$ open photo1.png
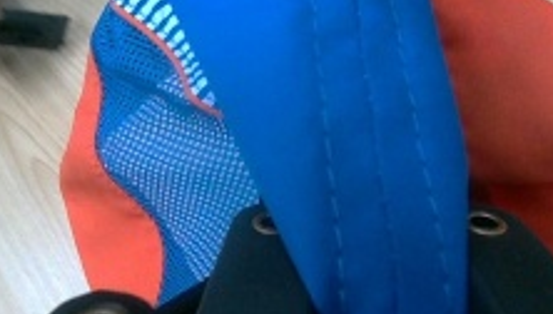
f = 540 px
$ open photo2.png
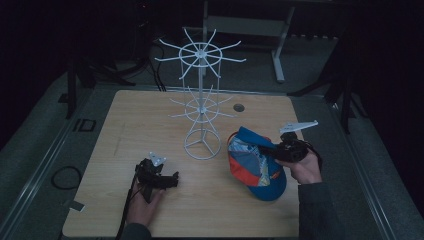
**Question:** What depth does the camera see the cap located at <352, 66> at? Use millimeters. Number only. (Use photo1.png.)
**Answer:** 75

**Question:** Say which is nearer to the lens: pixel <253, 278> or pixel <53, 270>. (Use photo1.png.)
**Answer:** pixel <253, 278>

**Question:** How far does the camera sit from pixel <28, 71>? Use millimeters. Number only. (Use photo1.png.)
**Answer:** 350

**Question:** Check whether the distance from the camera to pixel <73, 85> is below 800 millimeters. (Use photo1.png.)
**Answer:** yep

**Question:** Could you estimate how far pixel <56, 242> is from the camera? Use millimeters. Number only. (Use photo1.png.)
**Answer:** 292

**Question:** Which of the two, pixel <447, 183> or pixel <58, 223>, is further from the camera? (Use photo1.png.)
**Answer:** pixel <58, 223>

